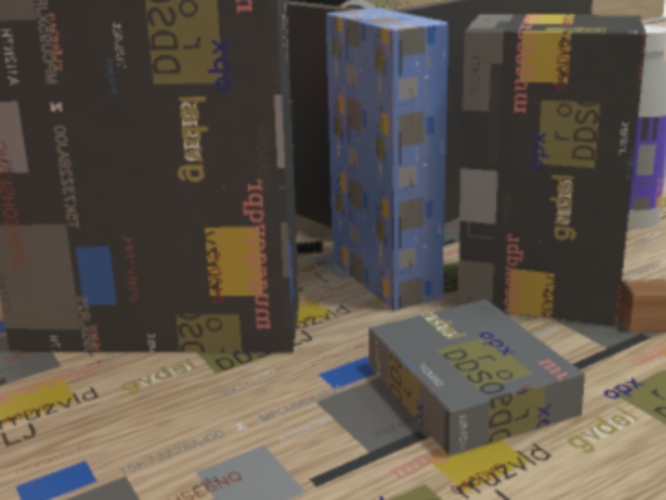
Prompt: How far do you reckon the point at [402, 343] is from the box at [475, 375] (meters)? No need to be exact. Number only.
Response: 0.04

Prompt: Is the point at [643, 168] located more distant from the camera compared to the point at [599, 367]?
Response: yes

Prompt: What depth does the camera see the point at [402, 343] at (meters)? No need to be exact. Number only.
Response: 0.43

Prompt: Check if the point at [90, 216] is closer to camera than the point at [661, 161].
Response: yes

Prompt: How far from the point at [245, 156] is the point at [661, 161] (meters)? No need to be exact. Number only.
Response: 0.34

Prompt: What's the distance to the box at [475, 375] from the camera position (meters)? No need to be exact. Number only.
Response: 0.41

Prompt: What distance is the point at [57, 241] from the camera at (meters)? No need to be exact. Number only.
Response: 0.45

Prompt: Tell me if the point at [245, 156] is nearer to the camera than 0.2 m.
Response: no

